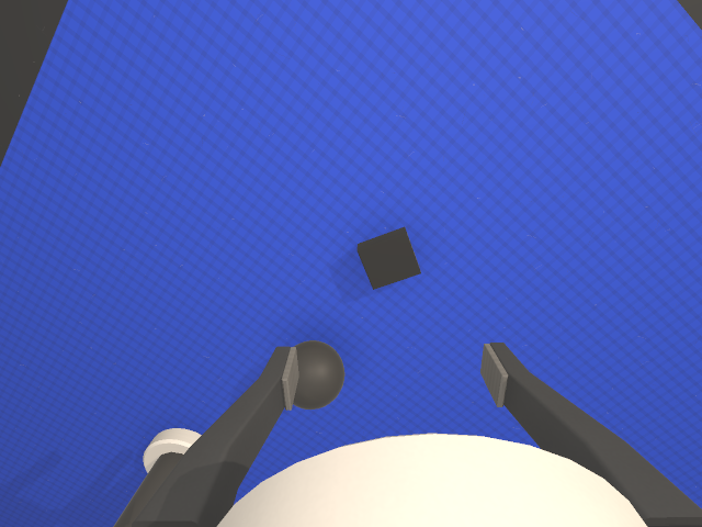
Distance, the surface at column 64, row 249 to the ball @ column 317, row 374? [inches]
11.5
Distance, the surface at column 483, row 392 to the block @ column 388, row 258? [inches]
7.8
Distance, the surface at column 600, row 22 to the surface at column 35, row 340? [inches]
24.9
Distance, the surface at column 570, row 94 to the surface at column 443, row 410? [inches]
13.1
